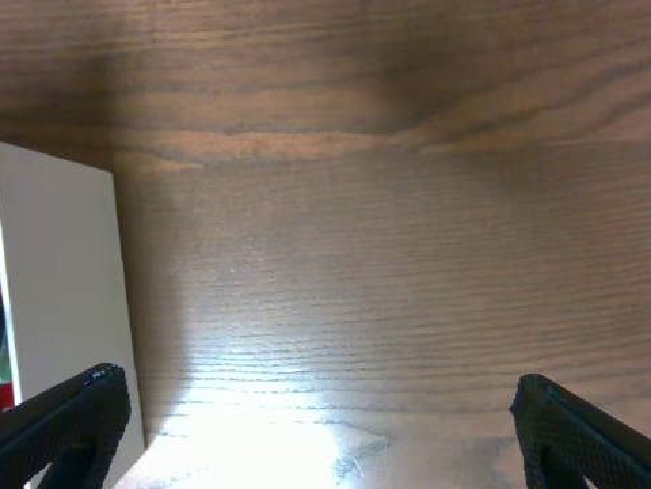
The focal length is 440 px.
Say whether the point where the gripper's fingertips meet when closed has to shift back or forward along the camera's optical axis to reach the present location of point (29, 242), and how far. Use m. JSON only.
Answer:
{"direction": "forward", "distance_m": 0.105}

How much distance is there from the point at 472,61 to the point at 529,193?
89mm

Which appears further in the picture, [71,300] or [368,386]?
[368,386]

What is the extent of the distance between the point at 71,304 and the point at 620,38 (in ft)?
1.160

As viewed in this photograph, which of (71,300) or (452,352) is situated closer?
(71,300)

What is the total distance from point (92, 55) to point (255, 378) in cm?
23.7

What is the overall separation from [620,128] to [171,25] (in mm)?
290

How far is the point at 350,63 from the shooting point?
0.277 metres

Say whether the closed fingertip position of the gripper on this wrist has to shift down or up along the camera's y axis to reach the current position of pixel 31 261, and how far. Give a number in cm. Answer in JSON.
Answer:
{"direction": "up", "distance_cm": 2.7}

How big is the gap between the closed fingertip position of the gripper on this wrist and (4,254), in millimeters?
164

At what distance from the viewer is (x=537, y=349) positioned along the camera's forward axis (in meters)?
0.274

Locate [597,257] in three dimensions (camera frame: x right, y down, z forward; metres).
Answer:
(0.167, 0.008, 0.272)

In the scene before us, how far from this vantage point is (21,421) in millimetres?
65

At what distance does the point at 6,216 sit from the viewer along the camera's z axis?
0.187 m

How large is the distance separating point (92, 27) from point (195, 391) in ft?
0.814

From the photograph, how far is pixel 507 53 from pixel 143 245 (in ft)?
0.856

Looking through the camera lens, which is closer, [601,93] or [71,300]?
[71,300]

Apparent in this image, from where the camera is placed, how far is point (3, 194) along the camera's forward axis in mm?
187

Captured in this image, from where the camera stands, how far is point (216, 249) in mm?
282

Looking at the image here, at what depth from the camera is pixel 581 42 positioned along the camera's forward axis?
271 millimetres

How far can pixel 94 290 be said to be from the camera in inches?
9.76

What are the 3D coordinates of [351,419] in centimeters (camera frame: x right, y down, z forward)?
(1.7, 11.1, 28.0)

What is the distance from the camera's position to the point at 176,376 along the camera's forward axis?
0.284 metres

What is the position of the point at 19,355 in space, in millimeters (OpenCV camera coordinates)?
(-131, 47, 185)

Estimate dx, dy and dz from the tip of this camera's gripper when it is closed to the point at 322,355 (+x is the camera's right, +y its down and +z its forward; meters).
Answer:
(0.000, 0.036, 0.185)
